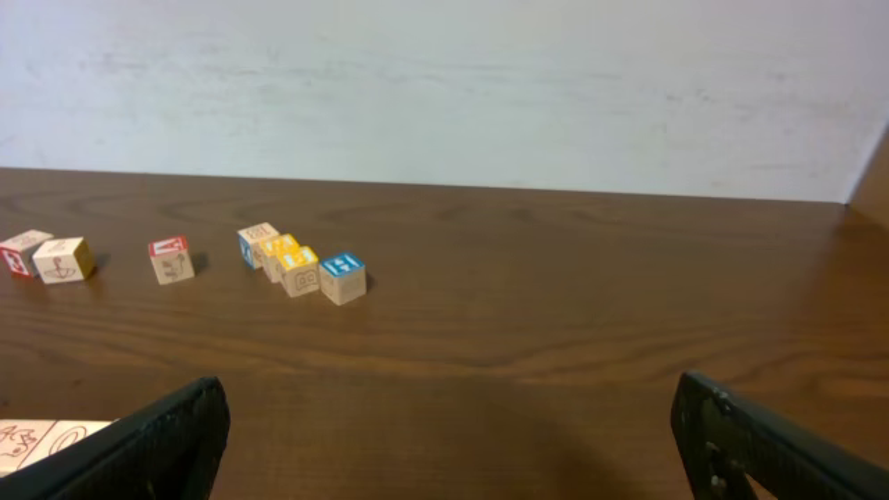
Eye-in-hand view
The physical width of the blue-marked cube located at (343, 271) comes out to 0.037 meters.
